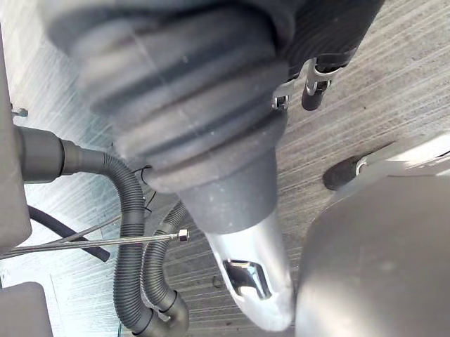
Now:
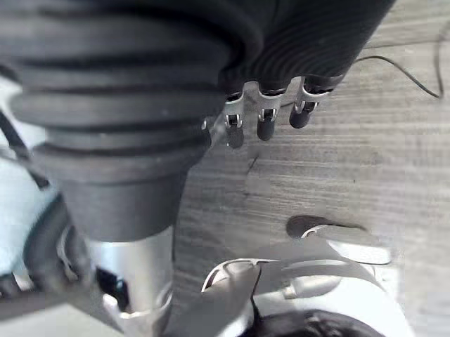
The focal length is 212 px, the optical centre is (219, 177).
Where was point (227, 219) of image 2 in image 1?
hidden
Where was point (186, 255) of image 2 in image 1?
hidden
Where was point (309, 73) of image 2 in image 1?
on the gripper
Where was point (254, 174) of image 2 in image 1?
hidden
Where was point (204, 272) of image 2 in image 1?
hidden
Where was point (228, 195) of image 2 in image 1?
hidden
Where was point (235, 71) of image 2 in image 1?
on the gripper
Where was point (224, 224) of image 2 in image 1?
hidden
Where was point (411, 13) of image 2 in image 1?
out of view
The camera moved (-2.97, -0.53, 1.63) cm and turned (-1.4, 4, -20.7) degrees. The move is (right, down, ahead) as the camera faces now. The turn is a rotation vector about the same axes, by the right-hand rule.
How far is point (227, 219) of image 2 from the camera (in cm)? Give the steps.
Same point in image 1: hidden, so can't triangulate
Depth ≈ 65.3 cm
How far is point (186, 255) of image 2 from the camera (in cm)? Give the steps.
Same point in image 1: hidden, so can't triangulate
Depth ≈ 69.1 cm
